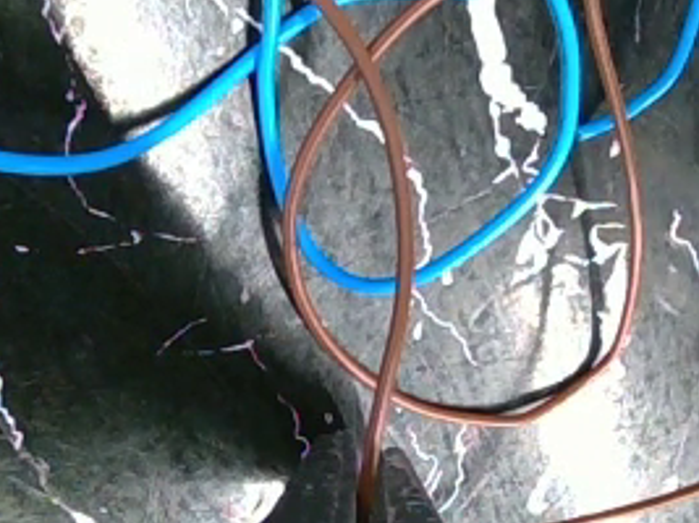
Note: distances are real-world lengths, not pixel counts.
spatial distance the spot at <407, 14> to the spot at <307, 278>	3.6 centimetres
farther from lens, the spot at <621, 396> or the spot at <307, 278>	the spot at <621, 396>
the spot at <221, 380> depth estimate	13.6 centimetres
